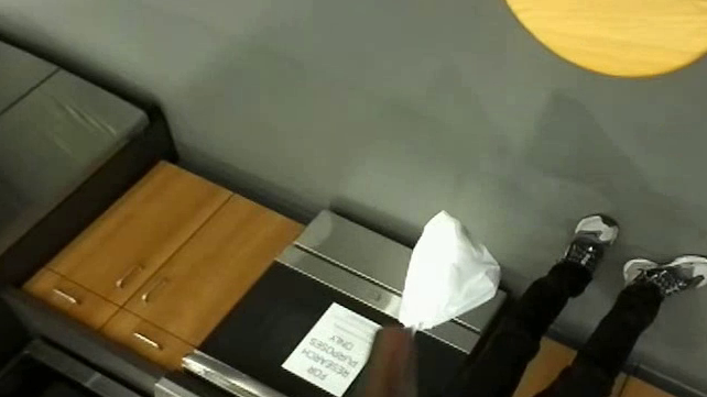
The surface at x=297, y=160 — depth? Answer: 285.4 centimeters
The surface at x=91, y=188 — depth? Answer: 297.7 centimeters
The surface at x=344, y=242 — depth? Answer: 280.0 centimeters
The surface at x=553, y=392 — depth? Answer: 185.8 centimeters
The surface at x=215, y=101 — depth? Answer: 292.0 centimeters
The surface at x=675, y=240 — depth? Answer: 207.3 centimeters
